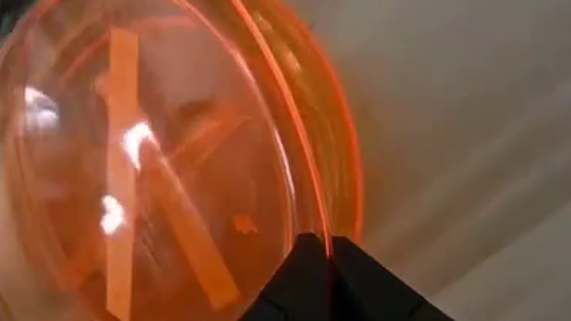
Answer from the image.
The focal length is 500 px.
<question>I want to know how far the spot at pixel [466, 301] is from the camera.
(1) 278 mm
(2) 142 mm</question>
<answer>(2)</answer>
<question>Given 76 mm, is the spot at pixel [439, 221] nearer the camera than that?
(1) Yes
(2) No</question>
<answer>(2)</answer>
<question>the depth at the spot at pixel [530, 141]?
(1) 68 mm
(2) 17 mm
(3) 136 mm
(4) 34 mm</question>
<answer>(3)</answer>
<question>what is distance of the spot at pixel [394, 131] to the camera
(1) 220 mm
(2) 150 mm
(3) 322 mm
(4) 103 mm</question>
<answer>(2)</answer>
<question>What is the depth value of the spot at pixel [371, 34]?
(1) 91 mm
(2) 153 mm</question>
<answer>(2)</answer>
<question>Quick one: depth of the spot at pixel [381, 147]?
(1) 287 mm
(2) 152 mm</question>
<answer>(2)</answer>
